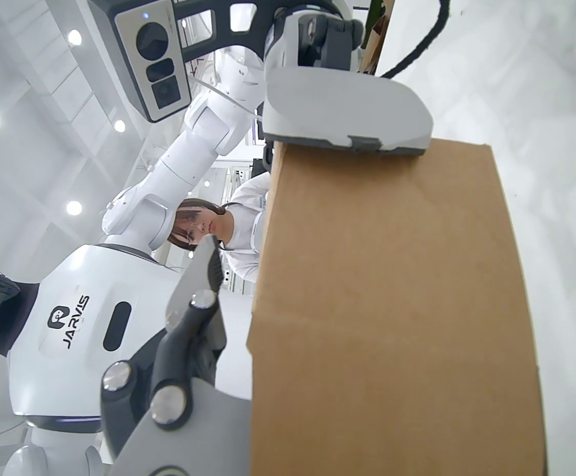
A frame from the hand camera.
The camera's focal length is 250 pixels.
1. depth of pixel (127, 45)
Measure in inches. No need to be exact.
About 4 inches.
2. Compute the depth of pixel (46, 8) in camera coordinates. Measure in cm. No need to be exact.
About 263 centimeters.
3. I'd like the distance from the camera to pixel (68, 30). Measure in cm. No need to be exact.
About 296 centimeters.
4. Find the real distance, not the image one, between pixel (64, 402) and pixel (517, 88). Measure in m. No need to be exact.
About 0.61 meters.
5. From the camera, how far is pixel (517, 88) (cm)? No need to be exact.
About 20 centimeters.
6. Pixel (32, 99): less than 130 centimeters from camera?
No.
